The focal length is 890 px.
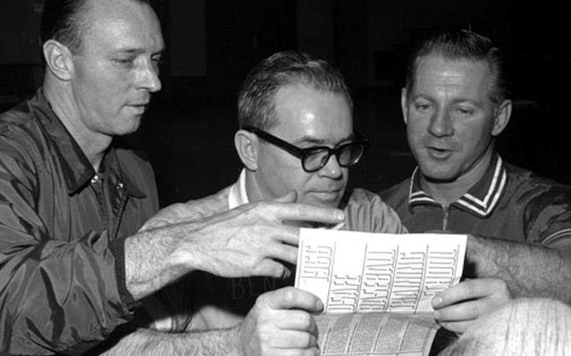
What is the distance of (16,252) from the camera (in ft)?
6.85

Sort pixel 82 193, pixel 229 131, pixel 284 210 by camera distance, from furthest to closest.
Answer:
pixel 229 131 → pixel 82 193 → pixel 284 210

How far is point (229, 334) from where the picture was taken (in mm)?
2118

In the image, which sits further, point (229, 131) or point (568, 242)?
point (229, 131)

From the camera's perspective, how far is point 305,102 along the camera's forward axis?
8.82 feet

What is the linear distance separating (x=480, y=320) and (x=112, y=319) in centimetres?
89

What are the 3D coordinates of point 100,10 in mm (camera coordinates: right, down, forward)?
(-602, -547, 2916)

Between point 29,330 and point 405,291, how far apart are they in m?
0.86

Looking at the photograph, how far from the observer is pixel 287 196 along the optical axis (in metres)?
2.01

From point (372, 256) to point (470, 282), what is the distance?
309 mm

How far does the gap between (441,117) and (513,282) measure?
0.73 m

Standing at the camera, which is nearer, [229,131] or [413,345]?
[413,345]

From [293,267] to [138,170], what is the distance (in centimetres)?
89

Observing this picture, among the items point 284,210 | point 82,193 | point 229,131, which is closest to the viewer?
point 284,210

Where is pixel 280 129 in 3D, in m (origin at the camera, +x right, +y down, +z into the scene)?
(-0.02, -0.15, 2.71)

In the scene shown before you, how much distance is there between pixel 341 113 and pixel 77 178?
2.82 ft

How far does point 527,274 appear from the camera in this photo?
276 cm

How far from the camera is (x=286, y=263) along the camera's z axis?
97.6 inches

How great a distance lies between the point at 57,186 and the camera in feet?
9.01

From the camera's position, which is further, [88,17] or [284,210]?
[88,17]

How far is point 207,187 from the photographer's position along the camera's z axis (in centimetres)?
972

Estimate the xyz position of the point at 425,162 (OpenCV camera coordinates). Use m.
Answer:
(0.51, -0.05, 3.26)

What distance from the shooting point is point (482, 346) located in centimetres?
141
